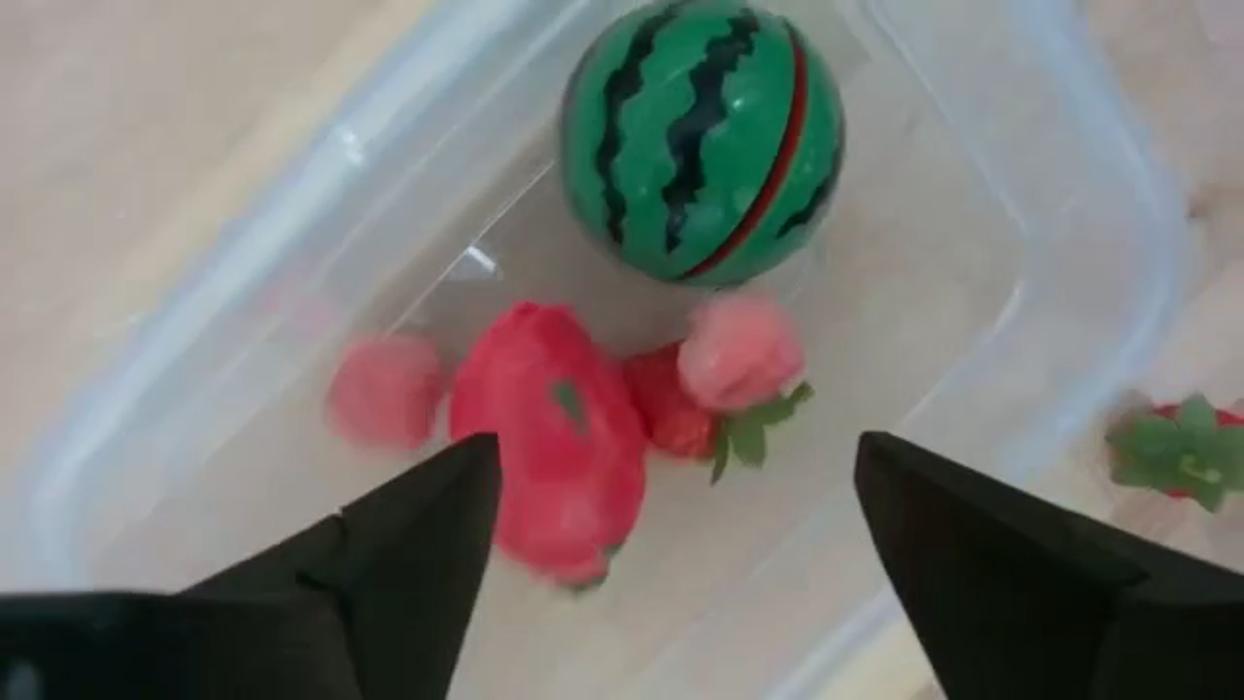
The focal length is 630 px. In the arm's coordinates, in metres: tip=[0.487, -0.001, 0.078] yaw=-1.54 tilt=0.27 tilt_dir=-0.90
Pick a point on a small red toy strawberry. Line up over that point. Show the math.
Small red toy strawberry: pixel (1176, 444)
Spot straight below the gripper: (632, 405)
Gap right in the image ≈ 0.185 m
Gap up in the image ≈ -0.029 m
Image right, in the arm's axes = (cos(yaw), sin(yaw)) = (cos(-1.54), sin(-1.54)) = (0.031, -1.000)
Image up, in the arm's axes = (-sin(yaw), cos(yaw)) = (1.000, 0.031)
Move = gap right × image right + gap up × image up = 0.185 × (0.031, -1.000) + (-0.029) × (1.000, 0.031) = (-0.023, -0.186) m
Target = tip + move = (0.487, -0.001) + (-0.023, -0.186) = (0.464, -0.187) m
Distance to move = √((-0.023)² + (-0.186)²) = 0.187 m
Lined up already (within 0.02 m)? 0.187 ≥ 0.02, so no
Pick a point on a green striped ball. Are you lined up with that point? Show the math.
Green striped ball: pixel (702, 105)
Spot straight below the gripper: (632, 405)
Gap right in the image ≈ 0.008 m
Gap up in the image ≈ 0.063 m
Image right, in the arm's axes = (cos(yaw), sin(yaw)) = (cos(-1.54), sin(-1.54)) = (0.031, -1.000)
Image up, in the arm's axes = (-sin(yaw), cos(yaw)) = (1.000, 0.031)
Move = gap right × image right + gap up × image up = 0.008 × (0.031, -1.000) + 0.063 × (1.000, 0.031) = (0.063, -0.006) m
Target = tip + move = (0.487, -0.001) + (0.063, -0.006) = (0.550, -0.007) m
Distance to move = √(0.063² + (-0.006)²) = 0.063 m
Lined up (within 0.02 m)? 0.063 ≥ 0.02, so no
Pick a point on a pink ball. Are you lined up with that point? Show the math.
Pink ball: pixel (741, 356)
Spot straight below the gripper: (632, 405)
Gap right in the image ≈ 0.023 m
Gap up in the image ≈ 0.012 m
Image right, in the arm's axes = (cos(yaw), sin(yaw)) = (cos(-1.54), sin(-1.54)) = (0.031, -1.000)
Image up, in the arm's axes = (-sin(yaw), cos(yaw)) = (1.000, 0.031)
Move = gap right × image right + gap up × image up = 0.023 × (0.031, -1.000) + 0.012 × (1.000, 0.031) = (0.013, -0.023) m
Target = tip + move = (0.487, -0.001) + (0.013, -0.023) = (0.500, -0.024) m
Distance to move = √(0.013² + (-0.023)²) = 0.026 m
Lined up (within 0.02 m)? 0.026 ≥ 0.02, so no
